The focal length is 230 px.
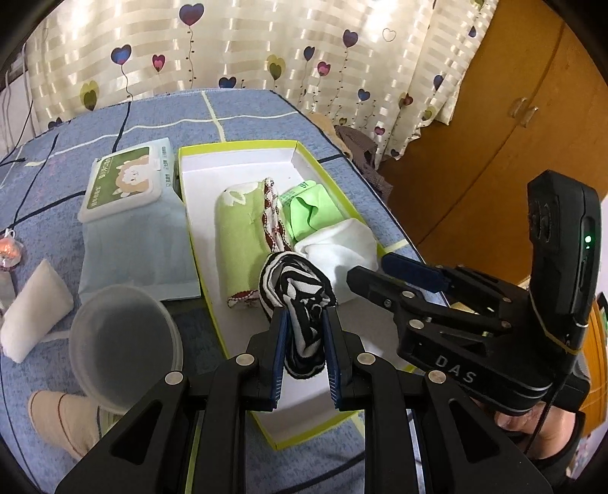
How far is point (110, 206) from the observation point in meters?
0.106

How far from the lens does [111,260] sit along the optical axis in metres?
0.108

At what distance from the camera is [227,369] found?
70mm

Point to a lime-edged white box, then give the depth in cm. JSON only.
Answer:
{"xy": [243, 159], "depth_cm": 26.2}

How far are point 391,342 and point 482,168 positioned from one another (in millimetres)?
813

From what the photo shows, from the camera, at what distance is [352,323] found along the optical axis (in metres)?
0.190

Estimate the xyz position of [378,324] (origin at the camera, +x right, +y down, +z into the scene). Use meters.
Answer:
(0.068, 0.063, 0.196)

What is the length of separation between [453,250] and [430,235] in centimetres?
12.7

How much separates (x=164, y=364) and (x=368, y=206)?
266 millimetres

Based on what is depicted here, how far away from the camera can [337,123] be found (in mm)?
774

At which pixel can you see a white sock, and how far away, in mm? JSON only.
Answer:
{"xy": [338, 250], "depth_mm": 169}

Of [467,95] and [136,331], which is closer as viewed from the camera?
[136,331]

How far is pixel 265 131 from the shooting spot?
12.99 inches

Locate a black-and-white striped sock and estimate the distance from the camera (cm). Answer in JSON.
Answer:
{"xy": [300, 292], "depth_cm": 12.9}

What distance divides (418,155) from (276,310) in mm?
973

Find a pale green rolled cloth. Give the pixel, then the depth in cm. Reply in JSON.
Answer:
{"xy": [237, 231], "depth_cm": 17.5}

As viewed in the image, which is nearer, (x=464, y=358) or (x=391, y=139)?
(x=464, y=358)

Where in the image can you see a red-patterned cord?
(272, 212)

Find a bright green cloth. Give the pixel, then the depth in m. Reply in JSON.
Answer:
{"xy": [309, 212], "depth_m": 0.217}

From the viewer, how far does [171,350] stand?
97 mm

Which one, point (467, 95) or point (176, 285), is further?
point (467, 95)

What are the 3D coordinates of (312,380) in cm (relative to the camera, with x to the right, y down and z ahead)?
(0.8, 9.3, 15.4)

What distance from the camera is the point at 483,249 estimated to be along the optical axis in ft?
2.296
